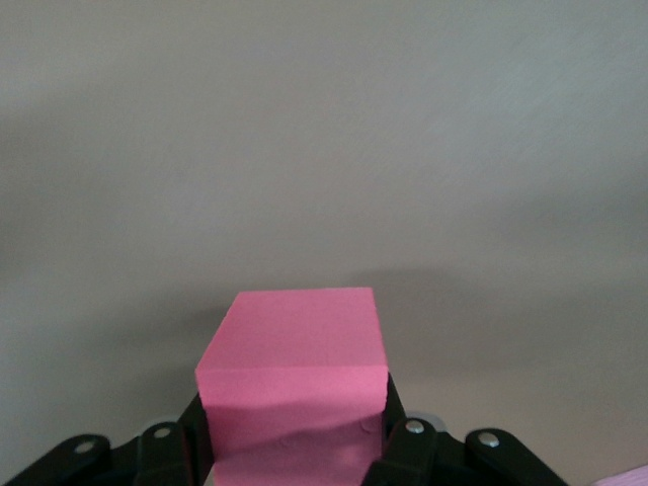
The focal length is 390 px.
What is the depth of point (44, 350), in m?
0.284
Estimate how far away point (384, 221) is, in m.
0.255
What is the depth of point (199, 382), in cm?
12.0
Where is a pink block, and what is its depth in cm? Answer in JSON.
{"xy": [291, 372], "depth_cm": 11.7}
